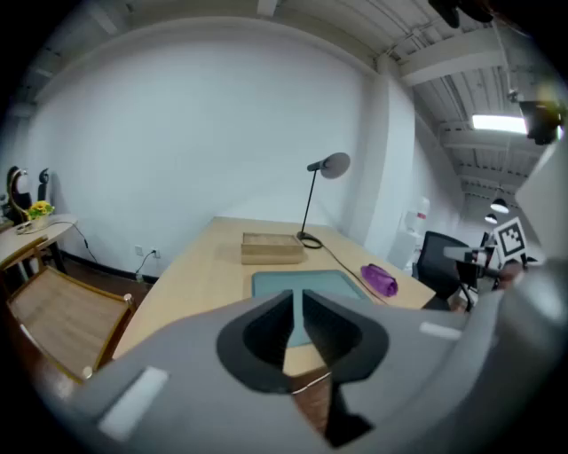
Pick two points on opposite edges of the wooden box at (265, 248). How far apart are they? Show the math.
Real span: about 21.3 cm
Edge pixels: (241, 248), (303, 248)
Apparent span = 303 - 241 = 62 px
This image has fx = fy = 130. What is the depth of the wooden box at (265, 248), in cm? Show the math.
Depth = focal length * real span / apparent span = 130 * 21.3 / 62 = 44.7 cm
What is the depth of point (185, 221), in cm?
85.2
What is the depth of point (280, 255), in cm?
46.0
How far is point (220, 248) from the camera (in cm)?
47.2
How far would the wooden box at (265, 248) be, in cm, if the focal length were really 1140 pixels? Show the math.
Depth = focal length * real span / apparent span = 1140 * 21.3 / 62 = 391.6 cm
